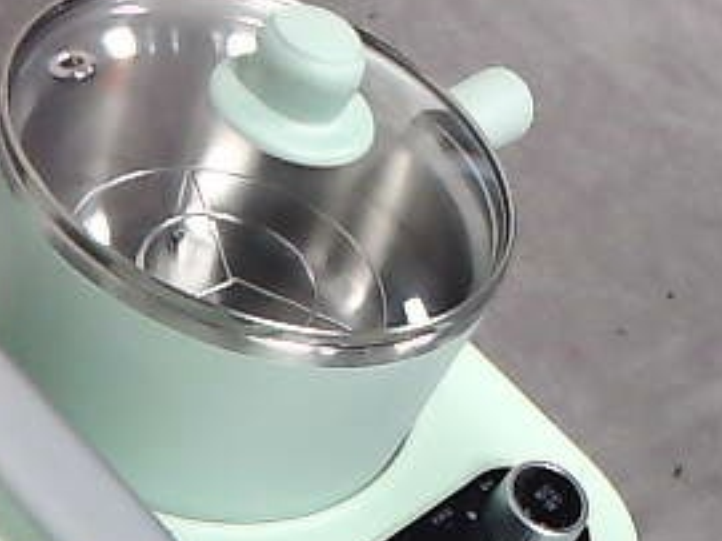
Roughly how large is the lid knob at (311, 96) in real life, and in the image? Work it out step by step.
Real size ≈ 4.2 cm
Opposite edges: (257, 42), (364, 150)
Size in the image = √((364 − 257)² + (150 − 42)²) = 152 px
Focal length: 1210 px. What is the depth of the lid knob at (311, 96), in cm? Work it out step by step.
Distance from the camera = focal length × real size / size in the image = 1210 × 4.2 / 152 = 33.4 cm
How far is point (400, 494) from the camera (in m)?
0.419
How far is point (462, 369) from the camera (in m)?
0.472
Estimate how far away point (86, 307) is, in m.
0.326
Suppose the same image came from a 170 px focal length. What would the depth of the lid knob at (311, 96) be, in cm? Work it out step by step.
Distance from the camera = focal length × real size / size in the image = 170 × 4.2 / 152 = 4.7 cm
